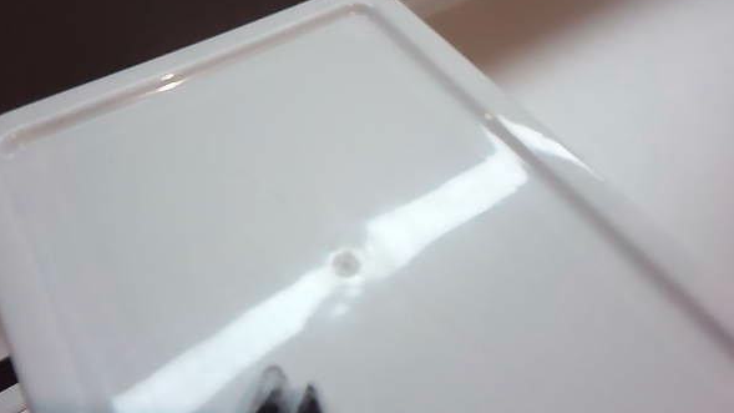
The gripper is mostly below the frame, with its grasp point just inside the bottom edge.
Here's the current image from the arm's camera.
How much does the wrist need to advance for the fingertips to be even with the lid?
43 mm

Would the jaws have to travel up or down in the wrist-cam image to be aimed directly at the lid?
up

